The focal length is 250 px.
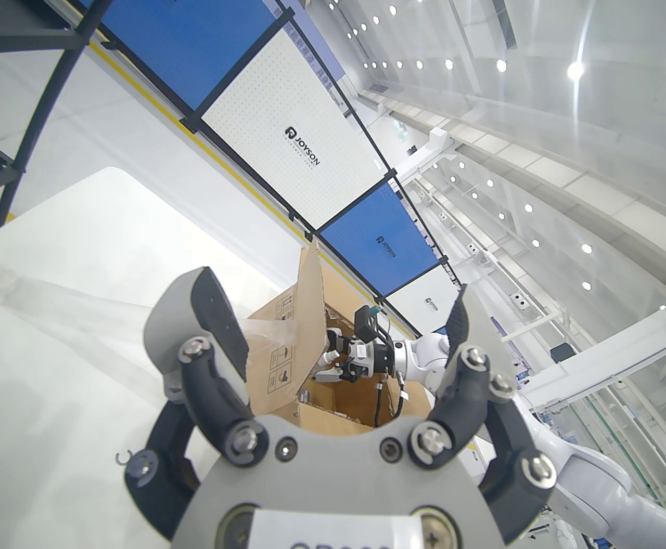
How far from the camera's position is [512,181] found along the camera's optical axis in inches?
226.90

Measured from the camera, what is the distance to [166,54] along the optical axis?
1693 mm

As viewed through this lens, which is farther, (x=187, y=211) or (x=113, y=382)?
(x=187, y=211)

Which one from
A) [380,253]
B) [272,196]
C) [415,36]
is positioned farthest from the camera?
[415,36]

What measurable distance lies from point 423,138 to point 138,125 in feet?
23.067

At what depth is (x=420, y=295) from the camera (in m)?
3.620

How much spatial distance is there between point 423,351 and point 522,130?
23.080 ft

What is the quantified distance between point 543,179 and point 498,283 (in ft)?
9.009

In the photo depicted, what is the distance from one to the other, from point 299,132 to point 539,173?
553.0 cm

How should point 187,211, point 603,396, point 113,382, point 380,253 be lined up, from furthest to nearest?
point 603,396
point 380,253
point 187,211
point 113,382

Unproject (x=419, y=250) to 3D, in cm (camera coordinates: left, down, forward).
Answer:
(-101.1, -30.4, 310.3)

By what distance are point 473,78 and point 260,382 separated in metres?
7.425

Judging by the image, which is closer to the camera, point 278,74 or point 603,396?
point 278,74

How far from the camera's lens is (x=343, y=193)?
256.1cm

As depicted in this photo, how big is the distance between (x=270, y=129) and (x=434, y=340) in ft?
7.393

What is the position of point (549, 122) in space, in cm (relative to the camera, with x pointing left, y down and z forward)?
(-433.0, -313.7, 476.7)

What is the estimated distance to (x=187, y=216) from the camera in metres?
1.463

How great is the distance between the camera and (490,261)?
6762 mm

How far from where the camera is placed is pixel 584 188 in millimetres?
4576

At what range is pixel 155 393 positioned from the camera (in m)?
0.337

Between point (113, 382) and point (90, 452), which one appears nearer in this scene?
point (90, 452)

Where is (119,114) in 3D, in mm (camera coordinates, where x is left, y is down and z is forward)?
(1352, -988, 1419)

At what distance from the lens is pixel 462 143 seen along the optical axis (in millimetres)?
6427
